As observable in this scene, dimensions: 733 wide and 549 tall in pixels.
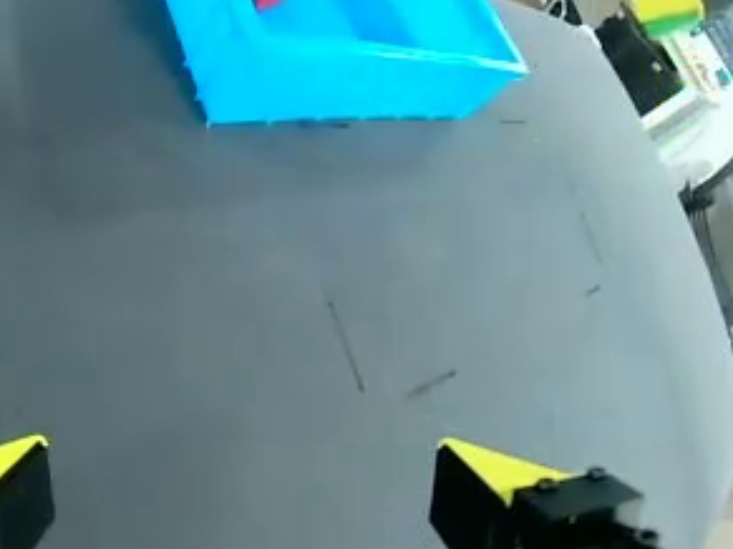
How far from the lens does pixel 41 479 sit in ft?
0.298

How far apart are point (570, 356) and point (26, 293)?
0.355 m

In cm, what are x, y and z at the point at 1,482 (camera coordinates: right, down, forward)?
(-6.3, 3.9, 7.3)

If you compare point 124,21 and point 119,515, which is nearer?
point 119,515

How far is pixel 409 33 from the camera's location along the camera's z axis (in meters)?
0.399

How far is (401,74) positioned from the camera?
0.285m

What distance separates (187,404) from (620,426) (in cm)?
35.3

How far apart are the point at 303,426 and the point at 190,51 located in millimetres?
203

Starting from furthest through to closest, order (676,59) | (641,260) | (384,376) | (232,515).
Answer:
(676,59) > (641,260) > (384,376) > (232,515)

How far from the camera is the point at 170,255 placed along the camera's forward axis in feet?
0.739

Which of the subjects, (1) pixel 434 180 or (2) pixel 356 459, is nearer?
(2) pixel 356 459

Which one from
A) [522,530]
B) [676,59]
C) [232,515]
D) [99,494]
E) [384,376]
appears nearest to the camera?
[522,530]

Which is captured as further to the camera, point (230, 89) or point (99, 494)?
point (230, 89)

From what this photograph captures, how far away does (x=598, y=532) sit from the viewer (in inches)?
2.88

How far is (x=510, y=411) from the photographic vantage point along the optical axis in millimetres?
318

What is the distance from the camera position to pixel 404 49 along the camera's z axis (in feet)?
0.862

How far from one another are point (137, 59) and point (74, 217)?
0.343 feet

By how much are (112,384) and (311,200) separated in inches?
5.64

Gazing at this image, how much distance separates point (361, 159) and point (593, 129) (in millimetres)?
389

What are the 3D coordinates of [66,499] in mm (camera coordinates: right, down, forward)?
(-109, 89, 165)

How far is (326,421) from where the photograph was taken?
0.797 feet

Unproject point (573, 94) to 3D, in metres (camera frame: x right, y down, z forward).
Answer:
(0.257, -0.206, 0.578)

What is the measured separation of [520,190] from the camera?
411 millimetres
